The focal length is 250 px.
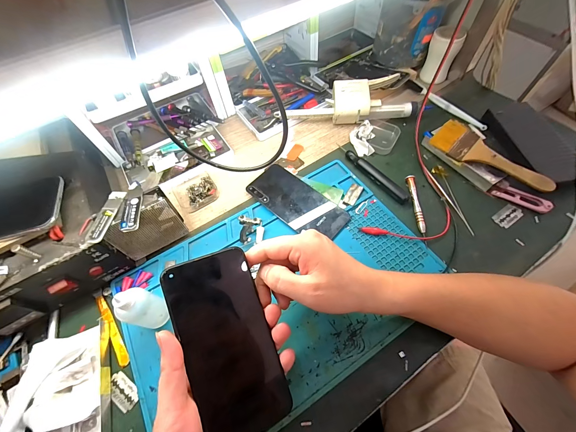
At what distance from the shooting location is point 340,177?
40.4 centimetres

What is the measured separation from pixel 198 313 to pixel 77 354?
15.8 cm

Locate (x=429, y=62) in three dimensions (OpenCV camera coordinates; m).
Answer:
(0.280, -0.304, 0.501)

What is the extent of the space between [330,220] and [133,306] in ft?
0.846

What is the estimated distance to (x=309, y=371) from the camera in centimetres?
27.5

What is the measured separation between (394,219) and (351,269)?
0.168 m

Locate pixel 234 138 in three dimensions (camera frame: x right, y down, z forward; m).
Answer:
(-0.102, -0.147, 0.480)

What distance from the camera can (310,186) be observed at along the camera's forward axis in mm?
394

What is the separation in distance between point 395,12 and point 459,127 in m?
0.250

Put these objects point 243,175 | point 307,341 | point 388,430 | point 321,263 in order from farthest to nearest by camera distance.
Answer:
1. point 388,430
2. point 243,175
3. point 307,341
4. point 321,263

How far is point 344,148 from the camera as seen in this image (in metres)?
0.435

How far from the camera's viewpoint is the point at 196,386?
0.388 meters

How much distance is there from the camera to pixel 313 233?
23.8 centimetres

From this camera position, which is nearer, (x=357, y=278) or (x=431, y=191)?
(x=357, y=278)

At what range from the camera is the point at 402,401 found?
486 mm

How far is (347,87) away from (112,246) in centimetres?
42.9

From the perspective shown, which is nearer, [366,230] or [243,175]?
[366,230]

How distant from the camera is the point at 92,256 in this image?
11.29 inches

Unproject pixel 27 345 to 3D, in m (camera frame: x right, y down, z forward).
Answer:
(-0.317, 0.157, 0.307)

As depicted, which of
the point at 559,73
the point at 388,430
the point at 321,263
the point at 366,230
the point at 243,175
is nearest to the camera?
the point at 321,263

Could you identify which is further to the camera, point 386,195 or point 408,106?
point 408,106

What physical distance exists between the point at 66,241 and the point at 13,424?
0.183 m

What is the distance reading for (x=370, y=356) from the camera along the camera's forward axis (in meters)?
0.278
